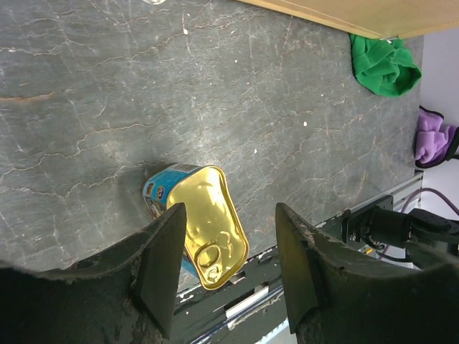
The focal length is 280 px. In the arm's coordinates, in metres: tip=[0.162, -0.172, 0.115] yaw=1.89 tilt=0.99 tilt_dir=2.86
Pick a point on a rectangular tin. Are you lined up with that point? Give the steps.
Rectangular tin: pixel (216, 240)
Where the gripper would land if lowered vertically: (168, 190)
Gap right in the picture ≈ 0.039 m
Gap up in the picture ≈ -0.047 m
Picture right, in the arm's axes = (cos(yaw), sin(yaw)) = (cos(1.89), sin(1.89)) = (-0.314, 0.949)
Picture up, in the arm's axes = (-sin(yaw), cos(yaw)) = (-0.949, -0.314)
Move = gap right × picture right + gap up × picture up = 0.039 × (-0.314, 0.949) + (-0.047) × (-0.949, -0.314) = (0.032, 0.052) m
Target = tip + move = (0.162, -0.172) + (0.032, 0.052) = (0.194, -0.120) m
Length of the move = √(0.032² + 0.052²) = 0.061 m
Lined up (within 0.02 m)? 0.061 ≥ 0.02, so no
